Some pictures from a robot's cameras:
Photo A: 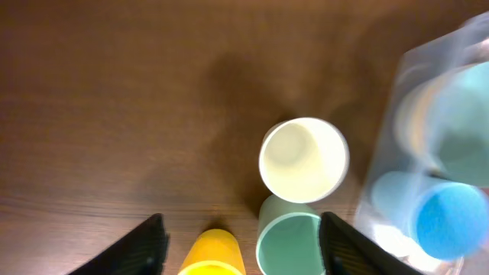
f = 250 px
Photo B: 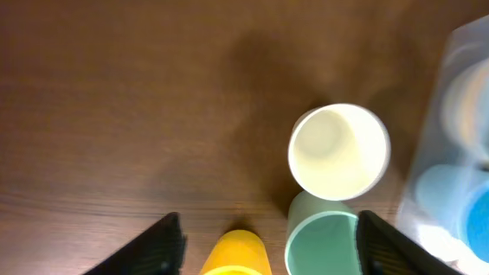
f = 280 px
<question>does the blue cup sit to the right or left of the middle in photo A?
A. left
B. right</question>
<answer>B. right</answer>
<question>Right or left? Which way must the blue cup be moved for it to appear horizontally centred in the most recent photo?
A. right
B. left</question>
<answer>B. left</answer>
